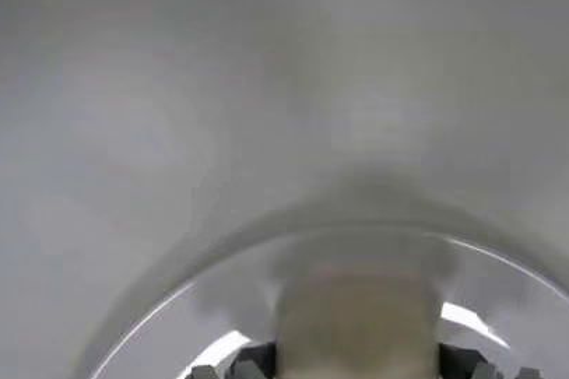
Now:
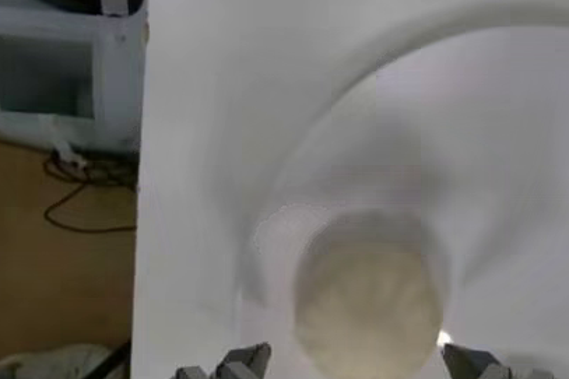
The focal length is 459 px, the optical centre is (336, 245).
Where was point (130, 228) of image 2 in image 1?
hidden
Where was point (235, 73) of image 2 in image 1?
[45, 273]
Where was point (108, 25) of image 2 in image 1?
hidden
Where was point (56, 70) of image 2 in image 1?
out of view
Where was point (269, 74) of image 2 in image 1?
[83, 273]
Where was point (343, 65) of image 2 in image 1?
[165, 259]
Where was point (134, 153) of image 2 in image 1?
hidden
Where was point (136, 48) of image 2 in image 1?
hidden
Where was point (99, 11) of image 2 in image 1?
hidden
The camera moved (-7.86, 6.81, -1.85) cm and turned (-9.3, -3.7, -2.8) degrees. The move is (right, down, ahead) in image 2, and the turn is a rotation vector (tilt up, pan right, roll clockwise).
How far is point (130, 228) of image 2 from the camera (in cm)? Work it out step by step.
Match in image 1: hidden, so can't triangulate
Depth ≈ 94.1 cm
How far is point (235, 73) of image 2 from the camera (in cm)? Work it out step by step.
Match in image 1: (45, 273)
Lens distortion: small
Corrected for the turn = (45, 273) rotated by (9.3, 3.7, 2.8) degrees = (84, 186)
Parallax in x = 84 - 235 = -151 px
Pixels from centre = 84 - 336 = -252 px
Depth = (focal length * move right - pixels from centre * move ahead) / parallax = (459 * (-7.86) - (-252) * (-1.85)) / (-151) = (-3607.74 - 466.2) / (-151) = -4073.94 / (-151) = 27.0 cm
